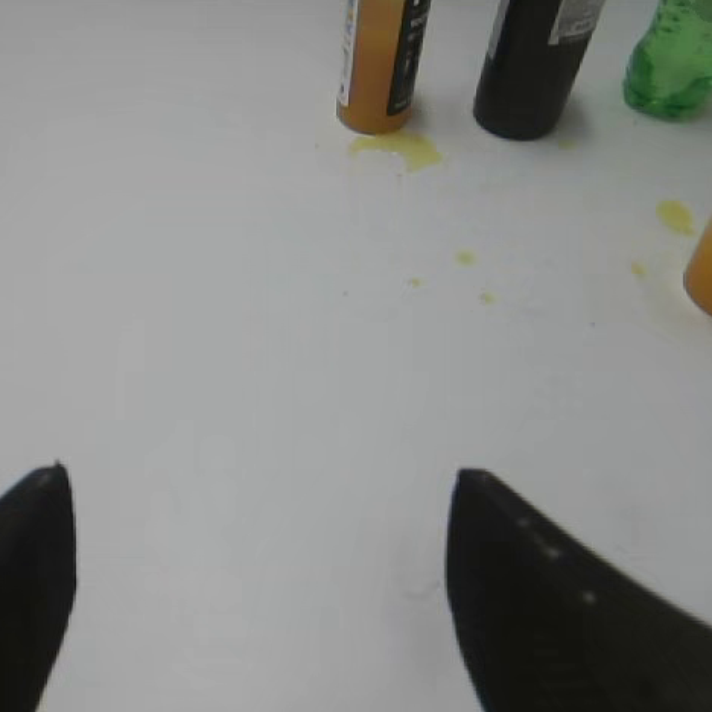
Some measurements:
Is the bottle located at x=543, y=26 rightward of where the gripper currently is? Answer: yes
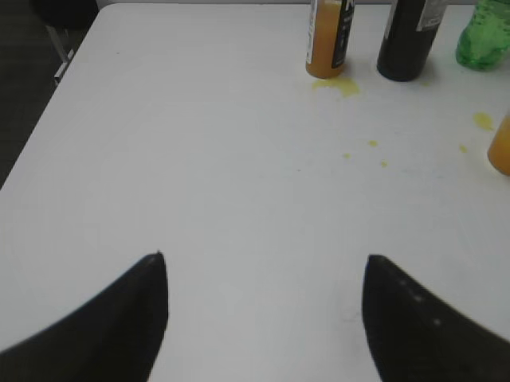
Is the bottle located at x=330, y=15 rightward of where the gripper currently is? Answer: yes
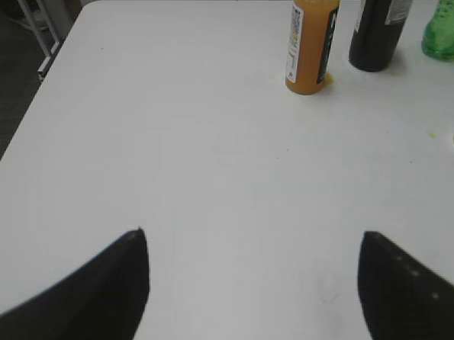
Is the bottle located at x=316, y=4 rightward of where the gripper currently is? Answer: yes
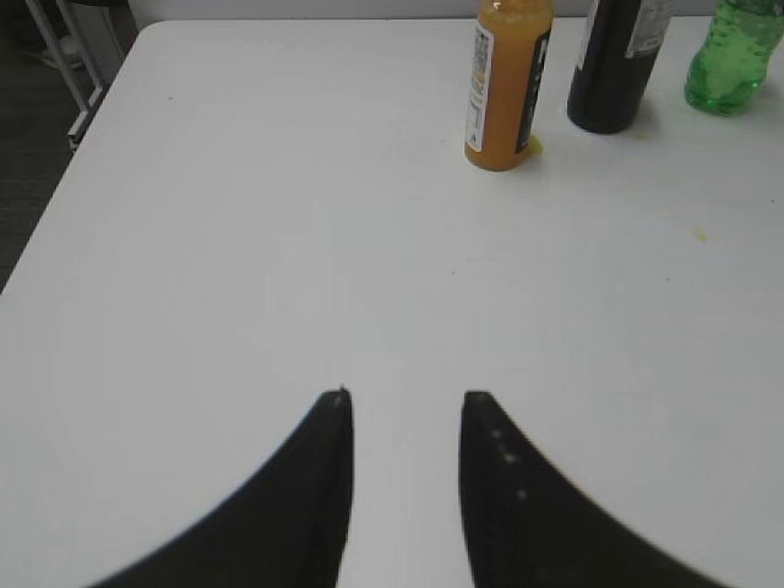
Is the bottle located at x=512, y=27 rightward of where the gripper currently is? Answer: yes
